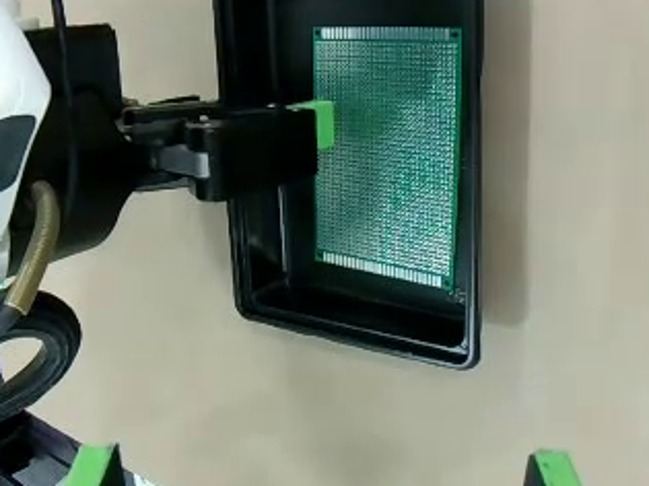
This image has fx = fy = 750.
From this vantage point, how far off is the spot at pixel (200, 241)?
~44.0 cm
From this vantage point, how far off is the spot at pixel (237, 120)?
~27.3 cm
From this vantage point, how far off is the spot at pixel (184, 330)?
~46.9 cm
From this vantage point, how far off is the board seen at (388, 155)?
~34.4 cm
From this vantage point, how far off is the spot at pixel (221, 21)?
~34.7 cm
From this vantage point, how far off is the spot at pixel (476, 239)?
~30.0 cm
